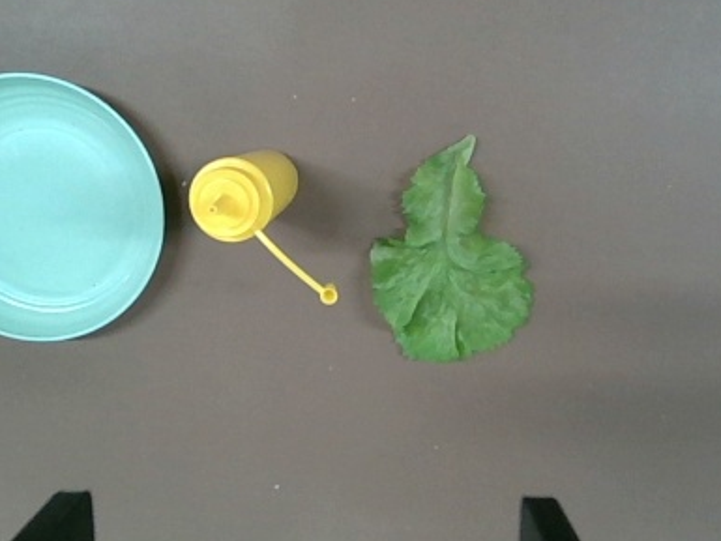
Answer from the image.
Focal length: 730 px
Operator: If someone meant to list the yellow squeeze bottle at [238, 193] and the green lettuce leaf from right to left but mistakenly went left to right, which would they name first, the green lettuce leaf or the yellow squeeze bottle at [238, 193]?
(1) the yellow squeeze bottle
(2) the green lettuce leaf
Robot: 1
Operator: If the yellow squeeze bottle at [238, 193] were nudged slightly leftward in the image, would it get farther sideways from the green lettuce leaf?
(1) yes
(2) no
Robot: 1
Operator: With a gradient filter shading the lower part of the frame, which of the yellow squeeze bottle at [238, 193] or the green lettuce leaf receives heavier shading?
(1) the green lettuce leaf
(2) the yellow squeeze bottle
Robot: 1
